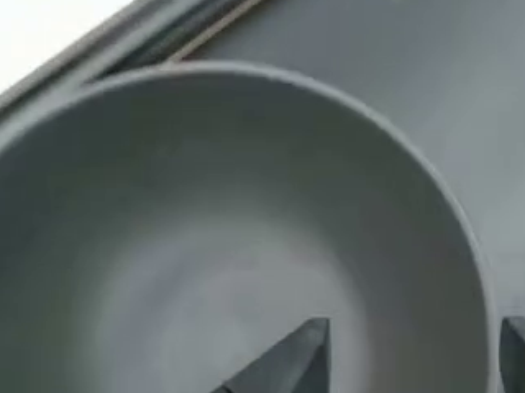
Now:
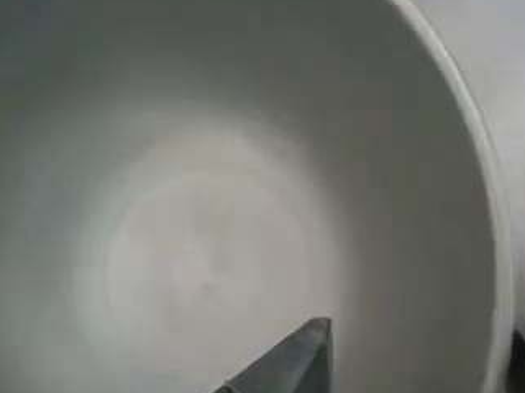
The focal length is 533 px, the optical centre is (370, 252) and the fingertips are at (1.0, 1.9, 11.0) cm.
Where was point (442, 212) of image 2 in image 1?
[438, 301]
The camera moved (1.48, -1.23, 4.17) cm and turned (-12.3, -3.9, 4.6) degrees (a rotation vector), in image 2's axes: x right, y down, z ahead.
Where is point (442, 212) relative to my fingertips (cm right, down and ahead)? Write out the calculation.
Match in image 1: (438, 301)
Lens distortion: small
With the camera's turn undone = (438, 301) rotated by (12.3, 3.9, -4.6) degrees = (475, 179)
Disparity in x = 475 - 442 = 33 px
Pixels from centre = 475 - 370 = 105 px
Depth = (focal length × move right - pixels from centre × move ahead) / disparity = (533 × 1.48 - 105 × 4.17) / 33 = (788.84 - 437.85) / 33 = 350.99 / 33 = 10.6 cm
Right of the camera = (x - centre x) × depth / focal length = (442 - 370) × 10.6 / 533 = 1.4 cm
Down from the camera = (y - centre y) × depth / focal length = (212 - 252) × 10.6 / 533 = -0.8 cm
From the fingertips = (right, down, depth) - fingertips = (1.4, -0.8, 10.6) - (1.0, 1.9, 11.0) = (0.4, -2.7, -0.4) cm
Is that point where the fingertips would close? no
